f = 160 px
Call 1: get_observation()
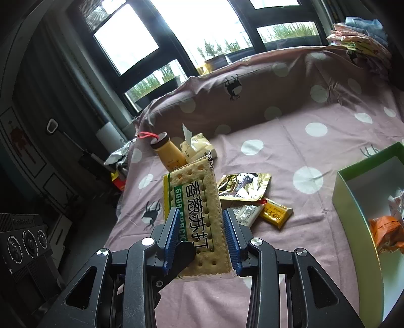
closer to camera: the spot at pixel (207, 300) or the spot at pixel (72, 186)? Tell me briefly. the spot at pixel (207, 300)
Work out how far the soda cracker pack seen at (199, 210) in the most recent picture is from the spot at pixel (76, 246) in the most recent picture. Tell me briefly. About 2.052 metres.
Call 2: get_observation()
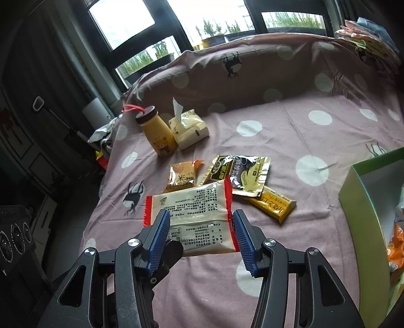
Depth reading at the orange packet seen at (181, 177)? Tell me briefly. Estimated at 0.312 metres.
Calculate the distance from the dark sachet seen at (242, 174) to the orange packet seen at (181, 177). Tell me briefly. Roughly 0.122 metres in a straight line.
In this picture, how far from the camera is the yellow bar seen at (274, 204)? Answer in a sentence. That's 0.215 metres.
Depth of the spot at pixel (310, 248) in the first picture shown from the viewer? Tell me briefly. 0.174 metres from the camera.
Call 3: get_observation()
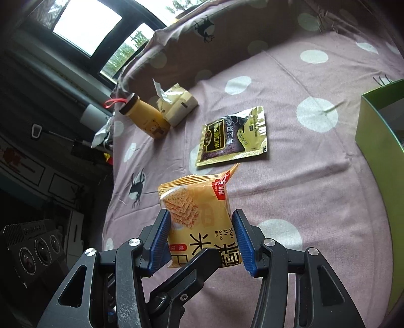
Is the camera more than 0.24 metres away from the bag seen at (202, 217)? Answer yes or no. No
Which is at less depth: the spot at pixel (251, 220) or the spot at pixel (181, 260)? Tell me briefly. Going with the spot at pixel (181, 260).
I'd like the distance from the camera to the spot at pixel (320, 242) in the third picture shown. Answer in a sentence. The camera is 0.110 metres from the spot at pixel (320, 242) in the third picture shown.
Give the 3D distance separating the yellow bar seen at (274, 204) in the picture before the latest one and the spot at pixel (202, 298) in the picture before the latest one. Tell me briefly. Around 0.176 metres, point to point.
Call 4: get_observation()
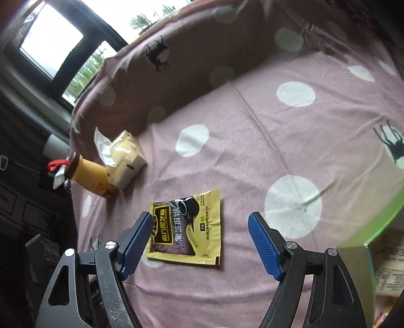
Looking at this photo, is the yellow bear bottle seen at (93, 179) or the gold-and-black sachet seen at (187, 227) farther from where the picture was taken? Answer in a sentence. The yellow bear bottle is further.
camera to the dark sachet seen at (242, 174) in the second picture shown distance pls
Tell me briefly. Looks like 0.278 metres.
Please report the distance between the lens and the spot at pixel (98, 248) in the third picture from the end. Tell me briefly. About 0.290 metres from the camera.
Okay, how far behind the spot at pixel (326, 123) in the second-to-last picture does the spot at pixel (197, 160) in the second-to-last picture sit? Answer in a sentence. It's 0.121 metres farther away.
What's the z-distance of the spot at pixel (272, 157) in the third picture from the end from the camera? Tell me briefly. 0.288 metres.
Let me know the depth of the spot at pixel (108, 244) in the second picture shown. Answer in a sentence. The spot at pixel (108, 244) in the second picture shown sits about 0.288 metres away.
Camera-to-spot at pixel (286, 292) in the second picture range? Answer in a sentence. The spot at pixel (286, 292) in the second picture sits about 0.042 metres away.
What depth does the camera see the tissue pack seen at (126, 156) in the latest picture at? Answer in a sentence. Its depth is about 0.279 metres.
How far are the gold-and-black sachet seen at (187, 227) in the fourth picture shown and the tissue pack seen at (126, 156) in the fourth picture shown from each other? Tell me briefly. ~0.186 metres
